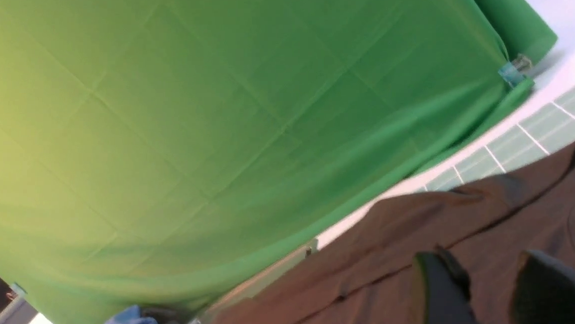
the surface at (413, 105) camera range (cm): 65.8
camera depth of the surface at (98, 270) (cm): 86.7
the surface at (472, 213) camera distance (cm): 50.6
